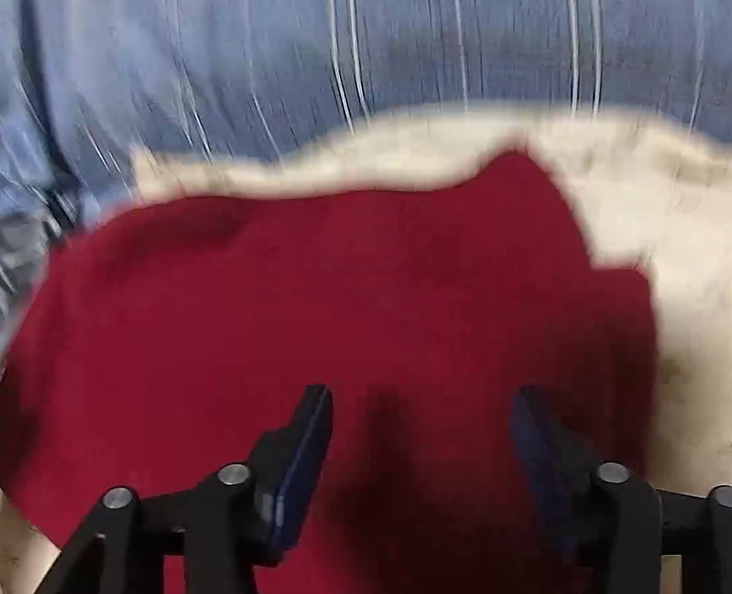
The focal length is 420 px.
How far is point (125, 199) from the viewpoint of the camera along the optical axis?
1.330ft

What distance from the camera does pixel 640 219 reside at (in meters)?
0.198

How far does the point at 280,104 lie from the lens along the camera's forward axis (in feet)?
0.931

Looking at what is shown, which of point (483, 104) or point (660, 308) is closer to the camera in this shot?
point (660, 308)

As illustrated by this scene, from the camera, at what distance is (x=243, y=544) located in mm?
66

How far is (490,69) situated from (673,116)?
0.408 ft

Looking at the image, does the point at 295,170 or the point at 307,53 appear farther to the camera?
the point at 295,170

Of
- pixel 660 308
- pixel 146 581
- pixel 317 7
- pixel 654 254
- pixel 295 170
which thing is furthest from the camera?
pixel 295 170

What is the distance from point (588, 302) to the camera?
0.494ft

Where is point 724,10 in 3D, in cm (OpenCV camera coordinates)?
(21.0, -17.6, 13.3)

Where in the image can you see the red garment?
(302,309)

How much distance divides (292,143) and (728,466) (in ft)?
1.112

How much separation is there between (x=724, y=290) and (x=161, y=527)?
9.31 inches

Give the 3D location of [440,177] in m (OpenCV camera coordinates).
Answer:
(0.047, -0.077, 0.256)

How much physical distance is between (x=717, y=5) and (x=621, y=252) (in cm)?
17.9

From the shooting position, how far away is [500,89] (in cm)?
23.0

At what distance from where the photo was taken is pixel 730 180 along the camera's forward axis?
18.3cm

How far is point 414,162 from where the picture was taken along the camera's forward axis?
26.3 centimetres
